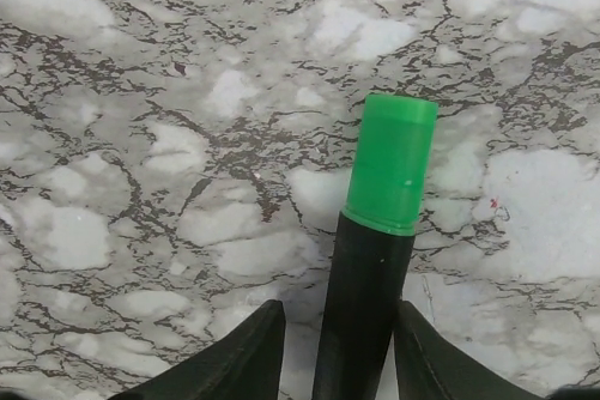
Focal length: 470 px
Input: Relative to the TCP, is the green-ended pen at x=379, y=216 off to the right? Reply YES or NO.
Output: YES
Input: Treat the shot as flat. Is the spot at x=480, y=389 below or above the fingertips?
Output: below
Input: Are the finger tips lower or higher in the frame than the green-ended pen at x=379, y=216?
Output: lower
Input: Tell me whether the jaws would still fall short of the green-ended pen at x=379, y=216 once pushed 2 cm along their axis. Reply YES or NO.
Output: NO
